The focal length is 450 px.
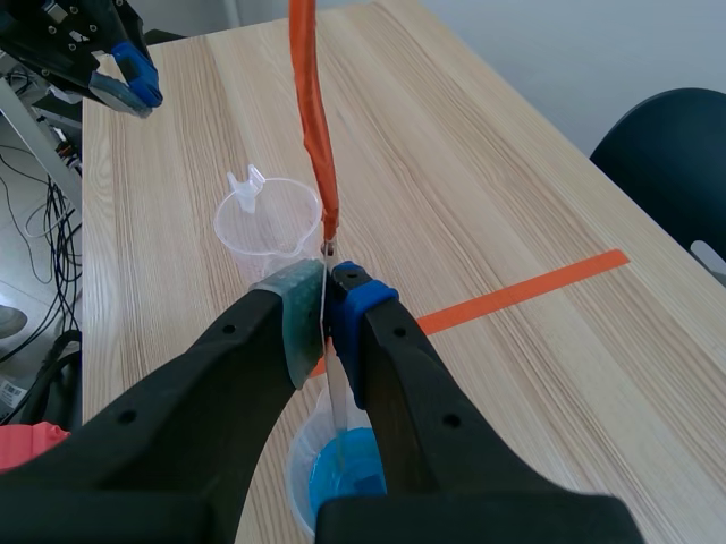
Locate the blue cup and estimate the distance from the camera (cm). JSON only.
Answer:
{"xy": [342, 474], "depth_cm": 32.5}

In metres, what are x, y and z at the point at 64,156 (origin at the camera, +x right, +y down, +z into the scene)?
(-0.832, -0.307, 1.191)

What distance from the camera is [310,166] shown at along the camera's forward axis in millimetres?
556

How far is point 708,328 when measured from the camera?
1.333 feet

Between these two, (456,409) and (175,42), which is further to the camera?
(175,42)

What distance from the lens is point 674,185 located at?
1.757 feet

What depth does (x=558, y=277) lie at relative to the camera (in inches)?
17.54

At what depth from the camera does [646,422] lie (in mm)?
359

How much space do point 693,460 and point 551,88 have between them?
2.686ft

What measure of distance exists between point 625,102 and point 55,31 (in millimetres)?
950

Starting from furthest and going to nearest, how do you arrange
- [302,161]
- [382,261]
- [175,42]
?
[175,42] → [302,161] → [382,261]

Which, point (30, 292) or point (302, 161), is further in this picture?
point (30, 292)

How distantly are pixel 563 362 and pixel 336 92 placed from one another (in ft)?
1.579

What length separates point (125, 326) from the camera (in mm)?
427

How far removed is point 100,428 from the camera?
0.202 feet

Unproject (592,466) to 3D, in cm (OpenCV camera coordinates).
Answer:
(17.3, 15.3, 34.1)

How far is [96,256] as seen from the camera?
481 millimetres

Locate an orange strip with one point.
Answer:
(314, 126)
